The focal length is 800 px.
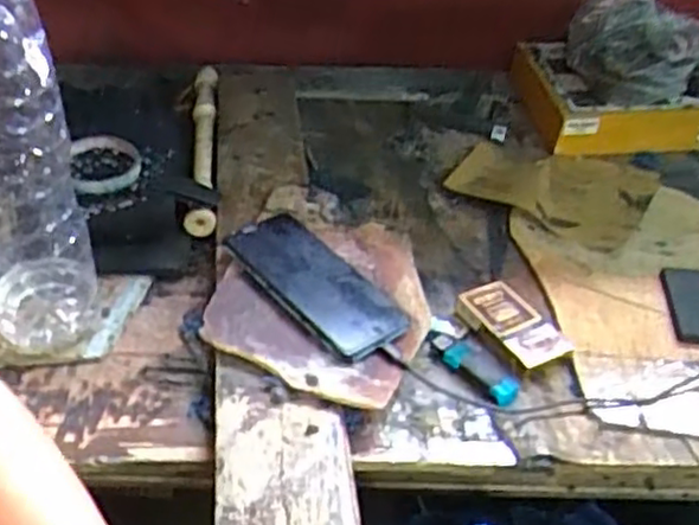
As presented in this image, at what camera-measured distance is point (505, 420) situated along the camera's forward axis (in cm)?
62.1

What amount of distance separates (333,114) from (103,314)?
41.5cm

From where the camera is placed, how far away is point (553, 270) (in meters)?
0.771

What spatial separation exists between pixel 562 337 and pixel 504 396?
90mm

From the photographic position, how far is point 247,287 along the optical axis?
664 millimetres

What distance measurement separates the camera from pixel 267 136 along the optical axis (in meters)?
0.855

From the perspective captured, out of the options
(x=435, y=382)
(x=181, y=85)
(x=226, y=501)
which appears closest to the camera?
(x=226, y=501)

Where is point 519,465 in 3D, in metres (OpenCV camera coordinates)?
(0.129, 0.154, 0.604)

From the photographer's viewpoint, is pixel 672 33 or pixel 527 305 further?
pixel 672 33

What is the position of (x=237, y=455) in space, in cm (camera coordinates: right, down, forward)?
(-7.9, 13.5, 55.2)

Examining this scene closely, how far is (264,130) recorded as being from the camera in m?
0.867

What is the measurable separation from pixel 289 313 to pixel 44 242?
0.200 meters

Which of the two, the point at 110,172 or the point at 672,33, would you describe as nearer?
the point at 110,172

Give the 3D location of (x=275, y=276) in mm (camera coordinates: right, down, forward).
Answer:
(-63, 12, 671)

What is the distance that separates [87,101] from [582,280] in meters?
0.575

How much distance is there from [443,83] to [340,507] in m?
0.685

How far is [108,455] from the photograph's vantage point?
0.569 meters

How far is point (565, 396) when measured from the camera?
2.136 ft

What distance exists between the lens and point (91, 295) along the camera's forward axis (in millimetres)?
673

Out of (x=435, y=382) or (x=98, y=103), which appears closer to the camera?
(x=435, y=382)

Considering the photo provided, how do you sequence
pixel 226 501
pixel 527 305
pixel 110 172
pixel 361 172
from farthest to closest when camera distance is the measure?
pixel 361 172 → pixel 110 172 → pixel 527 305 → pixel 226 501

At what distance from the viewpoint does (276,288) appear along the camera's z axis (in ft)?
2.169
